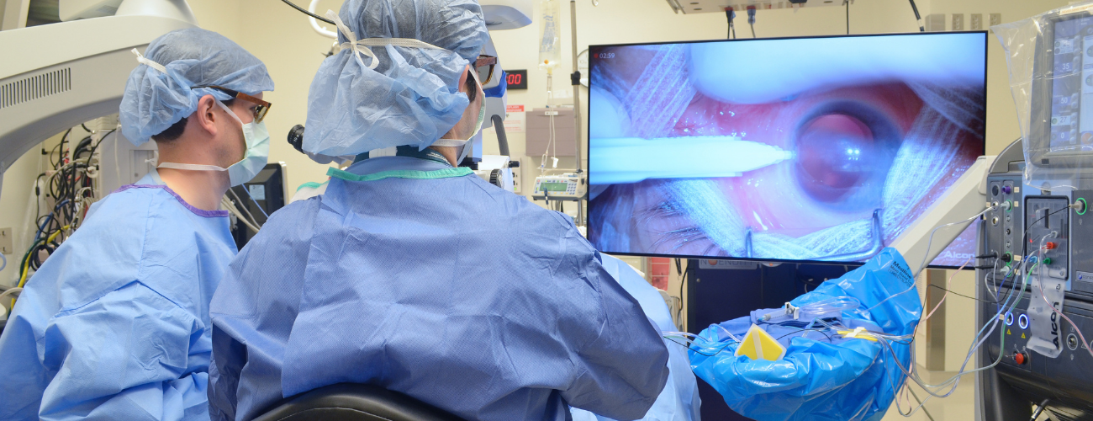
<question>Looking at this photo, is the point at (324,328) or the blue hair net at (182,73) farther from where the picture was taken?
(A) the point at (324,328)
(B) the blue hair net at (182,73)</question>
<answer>B</answer>
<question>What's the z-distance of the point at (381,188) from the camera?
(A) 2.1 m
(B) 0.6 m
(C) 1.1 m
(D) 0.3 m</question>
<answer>C</answer>
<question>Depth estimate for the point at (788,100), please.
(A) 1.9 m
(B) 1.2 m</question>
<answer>A</answer>
